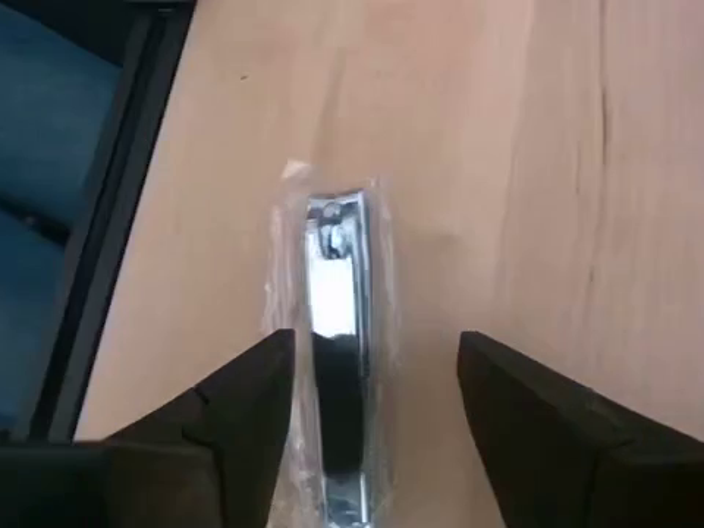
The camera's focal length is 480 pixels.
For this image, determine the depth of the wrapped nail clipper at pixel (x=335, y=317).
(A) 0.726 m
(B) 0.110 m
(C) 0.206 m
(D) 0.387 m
B
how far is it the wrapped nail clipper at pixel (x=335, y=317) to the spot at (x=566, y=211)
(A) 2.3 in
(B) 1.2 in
A
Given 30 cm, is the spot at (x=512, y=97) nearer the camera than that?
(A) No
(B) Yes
B
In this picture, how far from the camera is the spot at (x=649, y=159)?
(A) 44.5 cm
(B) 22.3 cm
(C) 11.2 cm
C
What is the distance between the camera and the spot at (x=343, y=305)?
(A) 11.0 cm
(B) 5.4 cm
A
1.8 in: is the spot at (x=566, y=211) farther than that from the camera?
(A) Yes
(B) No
A
